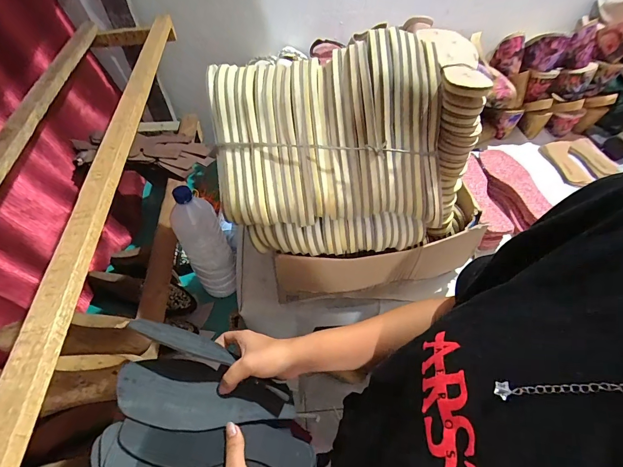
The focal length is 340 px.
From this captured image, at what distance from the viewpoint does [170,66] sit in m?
0.87

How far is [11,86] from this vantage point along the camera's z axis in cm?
62.4

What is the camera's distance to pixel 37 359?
273 millimetres

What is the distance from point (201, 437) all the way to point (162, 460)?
0.139 ft

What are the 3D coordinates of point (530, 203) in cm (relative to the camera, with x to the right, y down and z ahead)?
(45.1, -6.3, 69.1)

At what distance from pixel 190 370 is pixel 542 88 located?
3.015 ft

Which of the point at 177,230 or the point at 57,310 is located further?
the point at 177,230

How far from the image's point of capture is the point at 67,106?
769mm

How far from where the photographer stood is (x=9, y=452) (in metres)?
0.23

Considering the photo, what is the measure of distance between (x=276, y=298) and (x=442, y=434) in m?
0.44

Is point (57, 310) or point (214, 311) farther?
point (214, 311)

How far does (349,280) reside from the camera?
0.53 m

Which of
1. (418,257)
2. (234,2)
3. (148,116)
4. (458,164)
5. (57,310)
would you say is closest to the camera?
(57,310)

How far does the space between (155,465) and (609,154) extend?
1108mm

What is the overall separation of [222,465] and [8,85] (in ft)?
2.44

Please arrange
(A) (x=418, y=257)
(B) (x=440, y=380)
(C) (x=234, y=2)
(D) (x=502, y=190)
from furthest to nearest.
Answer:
1. (C) (x=234, y=2)
2. (D) (x=502, y=190)
3. (A) (x=418, y=257)
4. (B) (x=440, y=380)

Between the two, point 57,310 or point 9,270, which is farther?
point 9,270

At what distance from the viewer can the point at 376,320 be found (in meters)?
0.42

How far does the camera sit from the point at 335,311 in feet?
2.06

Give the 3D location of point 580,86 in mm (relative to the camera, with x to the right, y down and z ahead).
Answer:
(616, -337, 768)

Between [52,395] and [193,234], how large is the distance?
12.20 inches

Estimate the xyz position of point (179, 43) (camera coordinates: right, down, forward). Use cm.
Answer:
(-32.7, -46.9, 82.8)

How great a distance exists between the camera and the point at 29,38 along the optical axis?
660mm
